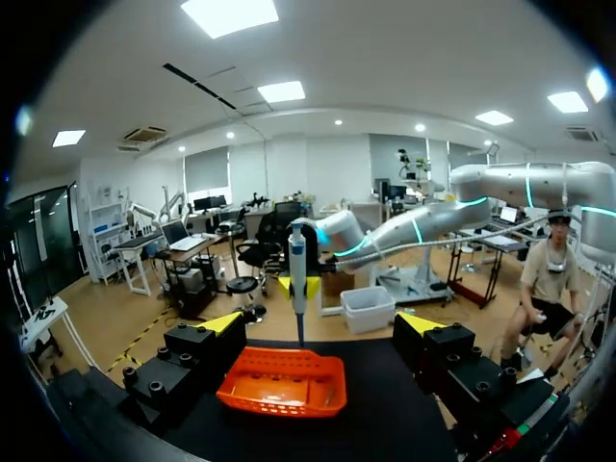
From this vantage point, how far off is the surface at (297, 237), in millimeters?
292 millimeters
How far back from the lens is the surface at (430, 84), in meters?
1.765 meters
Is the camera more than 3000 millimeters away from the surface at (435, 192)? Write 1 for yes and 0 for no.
0
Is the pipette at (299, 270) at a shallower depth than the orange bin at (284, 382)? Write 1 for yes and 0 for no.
1
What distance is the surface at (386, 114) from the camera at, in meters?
3.019 meters
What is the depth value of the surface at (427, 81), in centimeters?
171.3 centimeters
